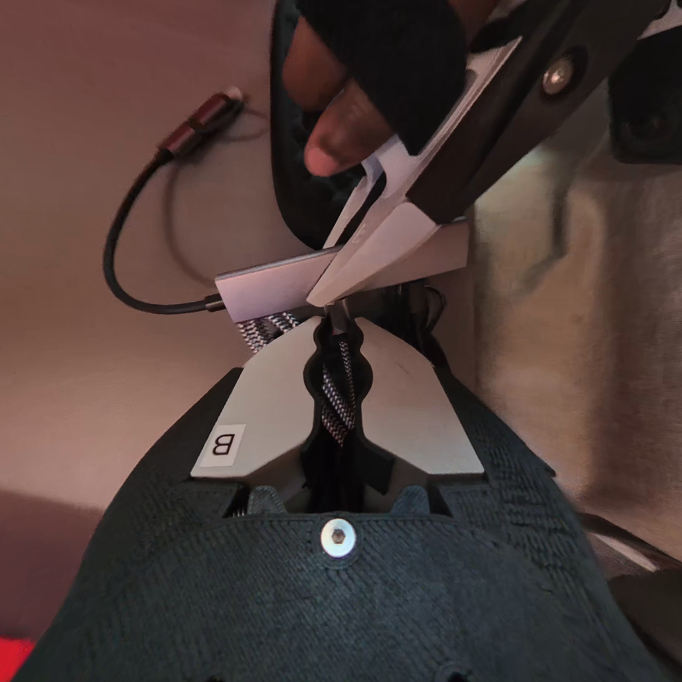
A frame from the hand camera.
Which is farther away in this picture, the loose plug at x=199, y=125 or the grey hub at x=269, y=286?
The loose plug.
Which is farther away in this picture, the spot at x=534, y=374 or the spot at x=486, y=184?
The spot at x=534, y=374.
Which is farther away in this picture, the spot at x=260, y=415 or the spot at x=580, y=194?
The spot at x=580, y=194.
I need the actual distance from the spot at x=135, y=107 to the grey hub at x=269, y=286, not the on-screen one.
158 mm.
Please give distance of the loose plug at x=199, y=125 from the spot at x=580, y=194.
229 mm.
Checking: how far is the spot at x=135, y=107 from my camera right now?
169 mm.
